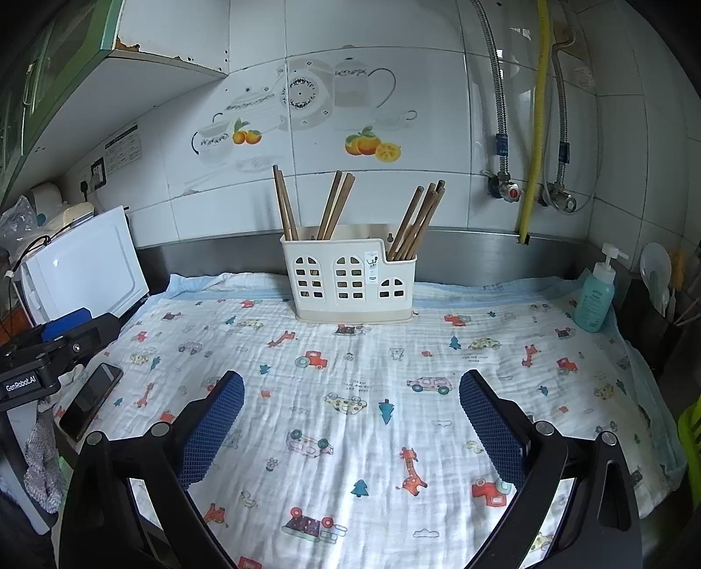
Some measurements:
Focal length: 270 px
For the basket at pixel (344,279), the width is 18.6 centimetres.
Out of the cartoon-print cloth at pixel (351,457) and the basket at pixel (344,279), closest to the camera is the cartoon-print cloth.
